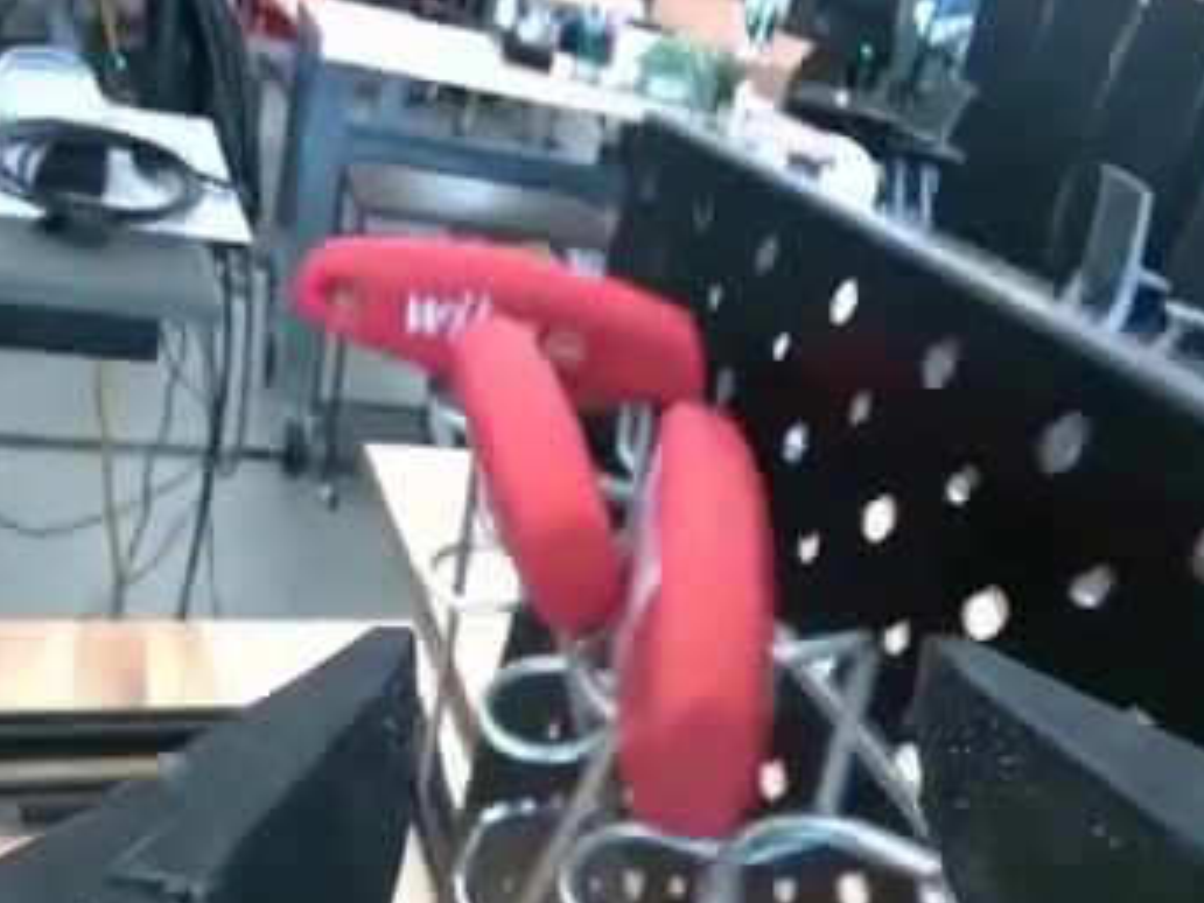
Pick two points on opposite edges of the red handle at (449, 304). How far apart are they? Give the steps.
Real span ≈ 7.8 cm
Edge pixels: (303, 270), (702, 363)
Apparent span = √((702 − 303)² + (363 − 270)²) = 410 px
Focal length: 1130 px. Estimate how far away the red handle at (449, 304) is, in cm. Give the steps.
Depth = focal length × real span ÷ apparent span = 1130 × 7.8 ÷ 410 = 21.5 cm
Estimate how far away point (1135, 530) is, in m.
0.13
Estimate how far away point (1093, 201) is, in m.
3.86
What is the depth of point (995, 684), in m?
0.09
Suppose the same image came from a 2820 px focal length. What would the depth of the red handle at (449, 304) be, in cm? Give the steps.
Depth = focal length × real span ÷ apparent span = 2820 × 7.8 ÷ 410 = 53.6 cm
